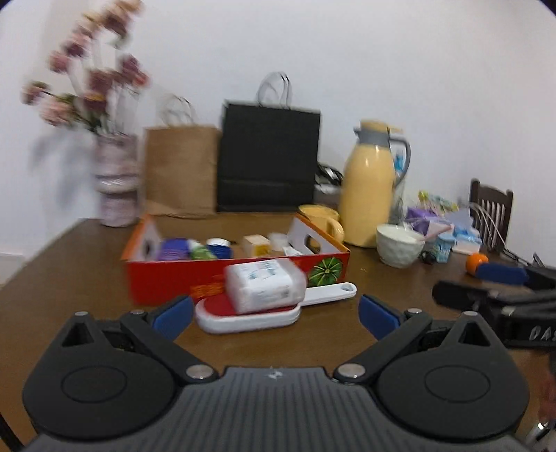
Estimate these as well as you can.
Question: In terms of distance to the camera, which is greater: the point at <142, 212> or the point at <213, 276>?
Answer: the point at <142, 212>

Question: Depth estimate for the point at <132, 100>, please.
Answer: ~0.581m

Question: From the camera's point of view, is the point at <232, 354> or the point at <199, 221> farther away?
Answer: the point at <199, 221>

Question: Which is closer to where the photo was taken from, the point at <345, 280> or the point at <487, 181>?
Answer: the point at <345, 280>

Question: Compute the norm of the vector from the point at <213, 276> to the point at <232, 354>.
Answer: ~0.107m

